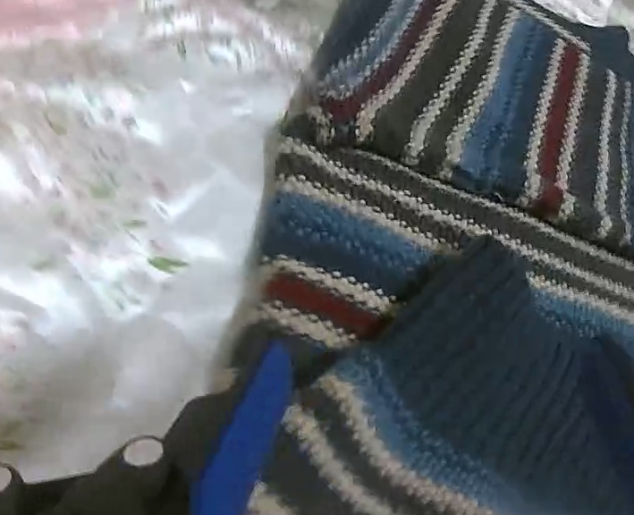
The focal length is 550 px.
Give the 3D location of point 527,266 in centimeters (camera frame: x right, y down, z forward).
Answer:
(10.4, 0.6, 26.1)

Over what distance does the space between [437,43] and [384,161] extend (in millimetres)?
93

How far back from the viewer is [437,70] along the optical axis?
286 mm

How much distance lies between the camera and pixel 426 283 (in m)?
0.236

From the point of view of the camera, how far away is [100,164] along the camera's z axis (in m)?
0.214

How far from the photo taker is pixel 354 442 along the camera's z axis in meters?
0.194

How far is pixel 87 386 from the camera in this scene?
18.1 centimetres

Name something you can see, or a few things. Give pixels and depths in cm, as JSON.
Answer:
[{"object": "sweater", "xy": [523, 250], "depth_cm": 26.5}, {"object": "bedspread", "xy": [31, 71], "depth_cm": 21.6}]

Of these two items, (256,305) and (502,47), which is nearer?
(256,305)

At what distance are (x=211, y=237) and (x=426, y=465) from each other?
123mm

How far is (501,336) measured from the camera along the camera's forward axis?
232 millimetres

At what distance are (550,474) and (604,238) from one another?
14.3cm

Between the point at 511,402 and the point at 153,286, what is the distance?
0.506 ft

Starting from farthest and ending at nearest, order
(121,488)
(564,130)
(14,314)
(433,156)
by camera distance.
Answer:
1. (564,130)
2. (433,156)
3. (14,314)
4. (121,488)

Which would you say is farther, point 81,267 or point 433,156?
point 433,156

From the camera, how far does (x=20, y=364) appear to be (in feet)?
0.573

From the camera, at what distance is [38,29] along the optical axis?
0.223m

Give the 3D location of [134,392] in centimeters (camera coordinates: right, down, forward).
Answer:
(-6.7, 4.9, 18.7)
